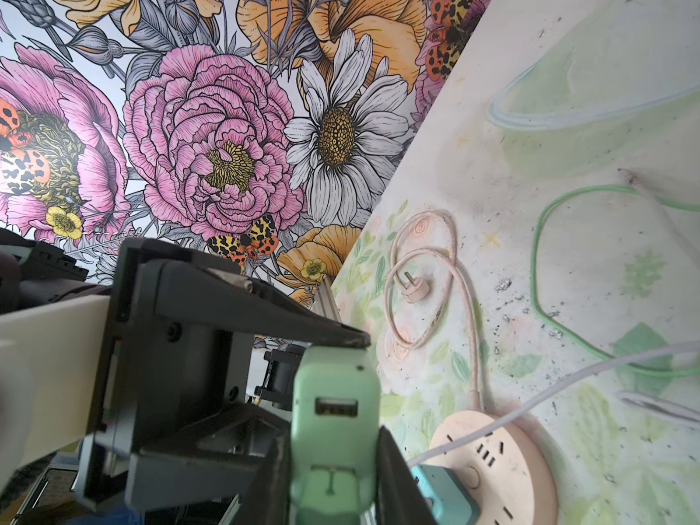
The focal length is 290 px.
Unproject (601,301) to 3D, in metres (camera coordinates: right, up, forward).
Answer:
(0.199, -0.030, 0.245)

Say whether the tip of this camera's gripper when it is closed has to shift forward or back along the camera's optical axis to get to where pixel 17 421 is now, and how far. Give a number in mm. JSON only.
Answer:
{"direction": "back", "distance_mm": 30}

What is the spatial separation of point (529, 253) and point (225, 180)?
54.9 cm

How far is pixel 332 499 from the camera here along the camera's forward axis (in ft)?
0.245

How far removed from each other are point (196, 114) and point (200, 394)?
0.561 meters

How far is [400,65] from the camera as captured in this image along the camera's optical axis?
60.0 centimetres

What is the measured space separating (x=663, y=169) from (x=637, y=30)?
152mm

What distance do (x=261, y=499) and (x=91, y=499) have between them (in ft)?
0.315

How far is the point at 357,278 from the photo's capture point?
1.983 ft

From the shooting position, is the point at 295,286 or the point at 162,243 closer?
the point at 162,243

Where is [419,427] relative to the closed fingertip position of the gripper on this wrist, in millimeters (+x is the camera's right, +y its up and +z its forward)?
(88, -128, 254)

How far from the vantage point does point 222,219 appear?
24.94 inches

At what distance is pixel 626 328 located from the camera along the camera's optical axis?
0.741 ft

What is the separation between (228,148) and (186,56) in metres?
0.146

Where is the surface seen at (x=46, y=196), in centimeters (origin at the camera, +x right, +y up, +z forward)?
(-57.9, 11.8, 53.1)

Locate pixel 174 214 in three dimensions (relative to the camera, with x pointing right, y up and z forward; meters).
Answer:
(-0.373, 0.093, 0.604)

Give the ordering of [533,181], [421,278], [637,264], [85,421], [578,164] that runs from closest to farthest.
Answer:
[85,421] < [637,264] < [578,164] < [533,181] < [421,278]

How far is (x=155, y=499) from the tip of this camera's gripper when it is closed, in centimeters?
6.8

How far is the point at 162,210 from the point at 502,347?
0.644 metres

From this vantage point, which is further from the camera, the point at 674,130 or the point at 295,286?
the point at 295,286

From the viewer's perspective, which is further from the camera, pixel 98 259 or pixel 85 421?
pixel 98 259

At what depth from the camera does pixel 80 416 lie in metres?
0.100

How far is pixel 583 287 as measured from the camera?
0.259 metres

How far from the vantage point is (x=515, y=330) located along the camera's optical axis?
0.964 feet

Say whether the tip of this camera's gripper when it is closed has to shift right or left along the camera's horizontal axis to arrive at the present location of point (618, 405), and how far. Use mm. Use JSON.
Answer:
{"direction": "right", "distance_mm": 195}

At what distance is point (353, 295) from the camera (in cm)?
59.3

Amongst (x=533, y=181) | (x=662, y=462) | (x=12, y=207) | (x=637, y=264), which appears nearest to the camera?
(x=662, y=462)
